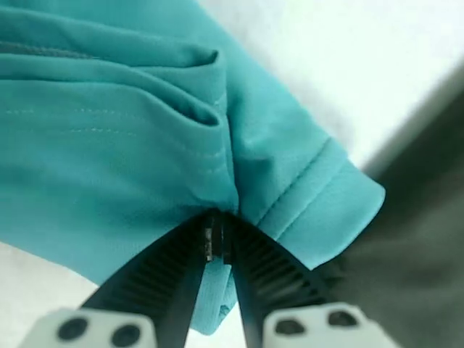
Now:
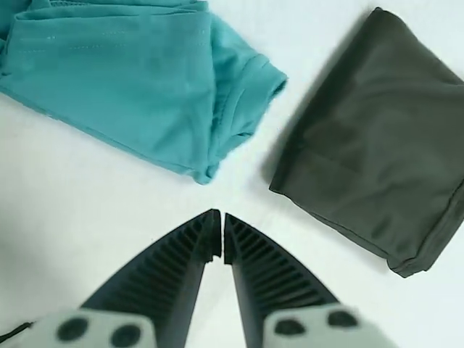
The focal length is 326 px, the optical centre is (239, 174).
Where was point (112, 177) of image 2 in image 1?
[34, 271]
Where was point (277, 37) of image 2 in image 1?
[320, 48]
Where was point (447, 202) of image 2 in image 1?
out of view
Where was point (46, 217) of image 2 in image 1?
out of view
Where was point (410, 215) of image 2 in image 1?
out of view
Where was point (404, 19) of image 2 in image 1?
out of view
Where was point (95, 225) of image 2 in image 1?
[23, 324]
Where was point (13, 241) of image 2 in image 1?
out of view
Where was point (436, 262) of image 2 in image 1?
out of view
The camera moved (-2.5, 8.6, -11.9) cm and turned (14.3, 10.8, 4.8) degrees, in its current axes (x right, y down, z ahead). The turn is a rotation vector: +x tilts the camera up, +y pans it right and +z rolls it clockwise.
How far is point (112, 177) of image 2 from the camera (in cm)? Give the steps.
Same point in image 1: (34, 271)
Lens distortion: small
Corrected for the turn = (34, 271) rotated by (-14.3, -10.8, -4.8) degrees = (-87, 422)
Parallax in y = 422 - 177 = 245 px
Pixels from centre = 422 - 174 = 248 px
Depth = (focal length × move down - pixels from centre × move ahead) / parallax = (326 × 8.6 - 248 × (-11.9)) / 245 = (2803.6 - (-2951.2)) / 245 = 5754.8 / 245 = 23.5 cm
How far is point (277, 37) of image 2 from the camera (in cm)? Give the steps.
Same point in image 1: (320, 48)
Lens distortion: small
Corrected for the turn = (320, 48) rotated by (-14.3, -10.8, -4.8) degrees = (247, 134)
Parallax in y = 134 - 37 = 97 px
Pixels from centre = 134 - 174 = -40 px
Depth = (focal length × move down - pixels from centre × move ahead) / parallax = (326 × 8.6 - (-40) × (-11.9)) / 97 = (2803.6 - 476) / 97 = 2327.6 / 97 = 24.0 cm
